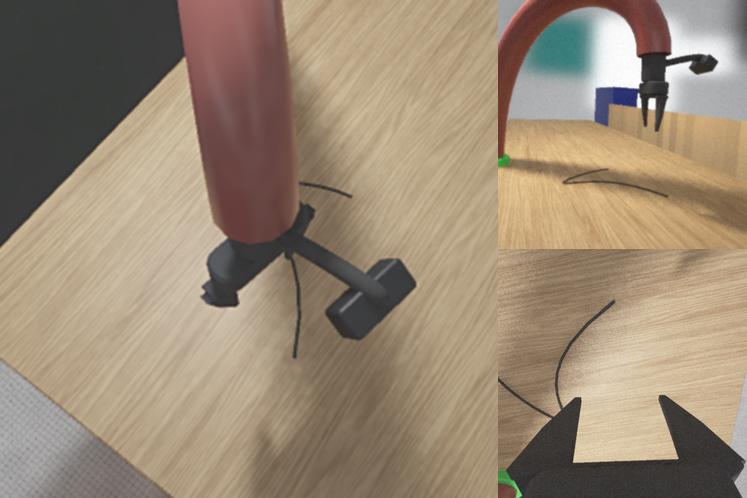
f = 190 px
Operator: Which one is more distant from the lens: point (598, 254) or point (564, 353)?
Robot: Point (564, 353) is farther.
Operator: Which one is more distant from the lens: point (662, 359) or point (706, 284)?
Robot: Point (662, 359) is farther.
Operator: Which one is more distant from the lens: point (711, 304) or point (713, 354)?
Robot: Point (713, 354) is farther.
